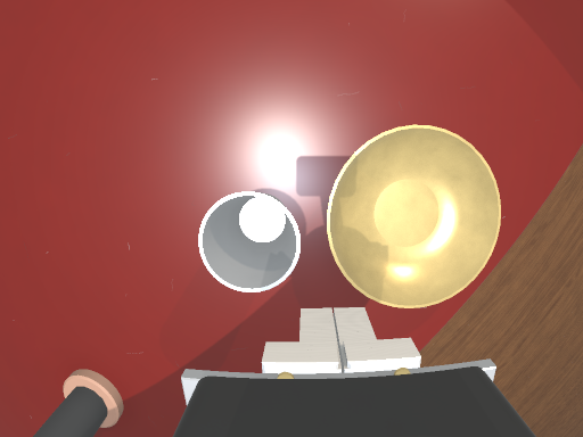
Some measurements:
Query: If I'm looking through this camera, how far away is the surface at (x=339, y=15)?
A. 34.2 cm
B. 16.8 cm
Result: A
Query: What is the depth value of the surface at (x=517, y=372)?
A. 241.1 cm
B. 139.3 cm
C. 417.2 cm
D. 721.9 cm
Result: B
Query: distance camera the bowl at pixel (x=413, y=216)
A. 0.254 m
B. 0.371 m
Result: B
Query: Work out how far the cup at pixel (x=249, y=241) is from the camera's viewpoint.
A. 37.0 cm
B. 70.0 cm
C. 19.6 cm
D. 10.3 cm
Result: A
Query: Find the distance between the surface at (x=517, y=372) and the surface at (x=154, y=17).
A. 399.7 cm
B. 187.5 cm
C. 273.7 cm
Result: B
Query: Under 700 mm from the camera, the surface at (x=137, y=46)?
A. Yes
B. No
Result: A
